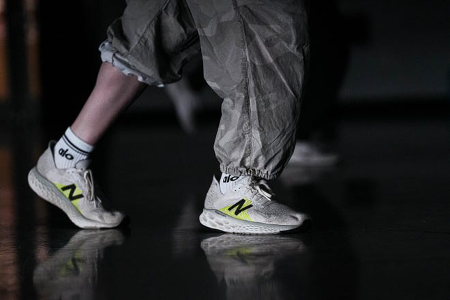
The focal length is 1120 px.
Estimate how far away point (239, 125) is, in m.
2.829
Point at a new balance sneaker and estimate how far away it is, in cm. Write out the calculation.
Position in the image: (248, 209)
Endpoints: (204, 202), (309, 220)
Size in pixels = sqrt((309 - 204)^2 + (220 - 202)^2) = 107 px
Real size ≈ 27.8 cm
Distance from the camera = focal length * real size / size in pixels = 1120 * 27.8 / 107 = 291.0 cm
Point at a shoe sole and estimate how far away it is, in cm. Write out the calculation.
Position in the image: (241, 225)
Endpoints: (198, 218), (299, 226)
Size in pixels = sqrt((299 - 198)^2 + (226 - 218)^2) = 101 px
Real size ≈ 26.3 cm
Distance from the camera = focal length * real size / size in pixels = 1120 * 26.3 / 101 = 291.6 cm
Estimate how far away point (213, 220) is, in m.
2.910
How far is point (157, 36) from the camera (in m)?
2.888
